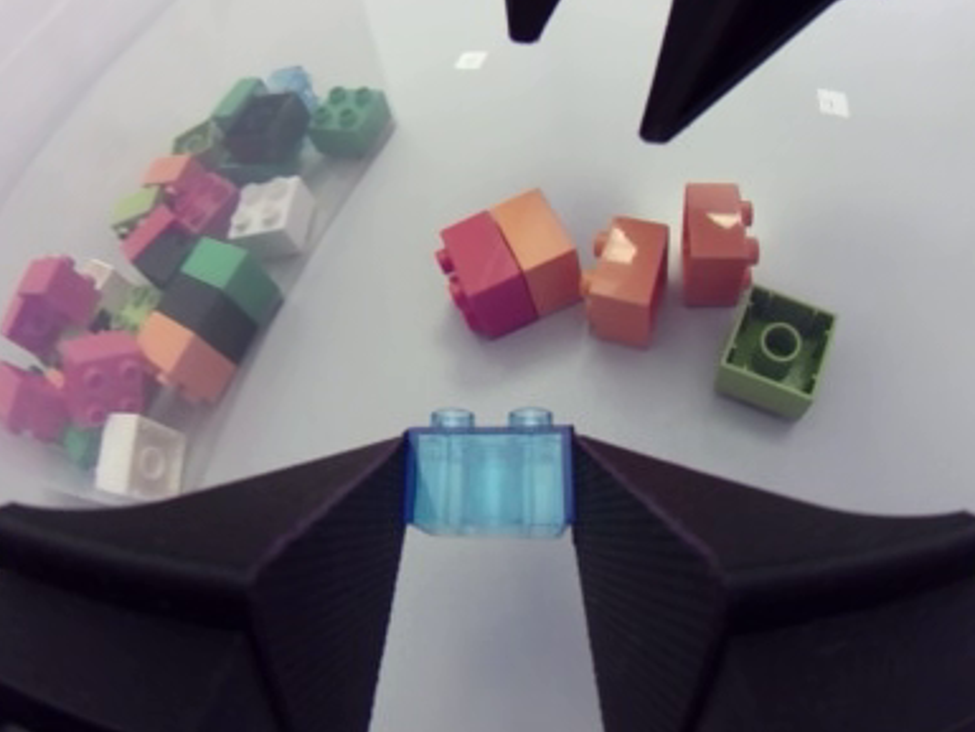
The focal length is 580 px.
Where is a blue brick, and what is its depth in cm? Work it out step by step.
Pixel: (493, 463)
Opposite edges: (488, 428), (488, 535)
Span in pixels = 535 - 428 = 107 px
True span ≈ 2.0 cm
Distance from the camera = focal length × true span / span in pixels = 580 × 2.0 / 107 = 10.8 cm
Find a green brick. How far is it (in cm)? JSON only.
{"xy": [778, 352], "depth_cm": 16.8}
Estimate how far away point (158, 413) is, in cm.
18.2
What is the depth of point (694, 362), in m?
0.19
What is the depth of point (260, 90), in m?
0.19
